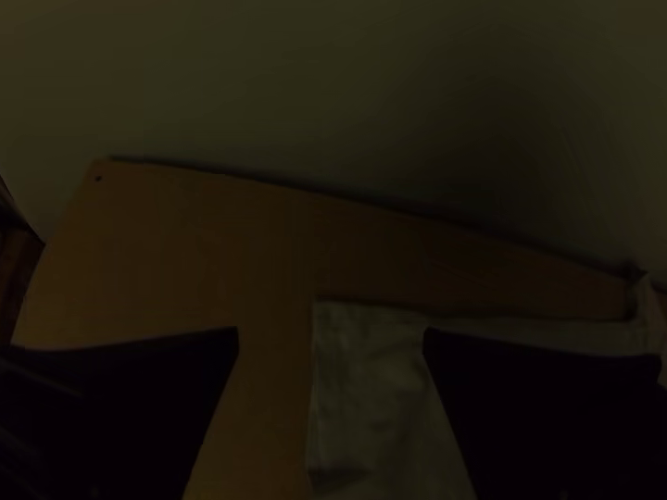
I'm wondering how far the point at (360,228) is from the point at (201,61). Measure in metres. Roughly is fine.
0.19 meters
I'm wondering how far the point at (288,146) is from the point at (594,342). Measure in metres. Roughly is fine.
0.39 meters
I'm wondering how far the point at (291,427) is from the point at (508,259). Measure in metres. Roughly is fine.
0.26 meters
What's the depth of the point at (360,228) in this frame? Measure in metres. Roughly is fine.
0.28 meters
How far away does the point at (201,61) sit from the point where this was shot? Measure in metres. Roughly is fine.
0.20 meters
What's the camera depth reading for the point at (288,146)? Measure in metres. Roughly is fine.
0.27 meters
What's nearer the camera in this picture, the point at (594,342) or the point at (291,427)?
The point at (291,427)
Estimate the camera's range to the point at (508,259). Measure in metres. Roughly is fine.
0.29 meters
